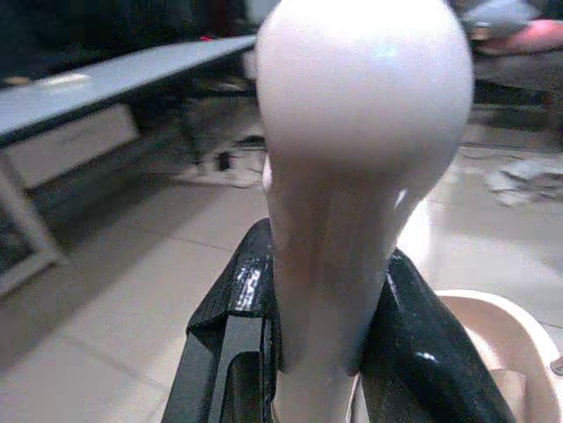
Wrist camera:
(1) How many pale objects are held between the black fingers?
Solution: One
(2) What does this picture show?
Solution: A black gripper holds a smooth, pale object with a rounded end above a tiled floor, with a long table in the blurry background at left.
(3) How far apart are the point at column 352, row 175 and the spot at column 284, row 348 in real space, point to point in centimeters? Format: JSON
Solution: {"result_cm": 3.7}
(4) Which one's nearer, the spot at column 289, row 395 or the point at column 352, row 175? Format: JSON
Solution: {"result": "point at column 352, row 175"}
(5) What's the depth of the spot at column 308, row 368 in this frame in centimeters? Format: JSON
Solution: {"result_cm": 7.1}
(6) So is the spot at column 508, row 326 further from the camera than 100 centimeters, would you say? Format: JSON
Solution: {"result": false}
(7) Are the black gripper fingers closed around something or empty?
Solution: Closed around something
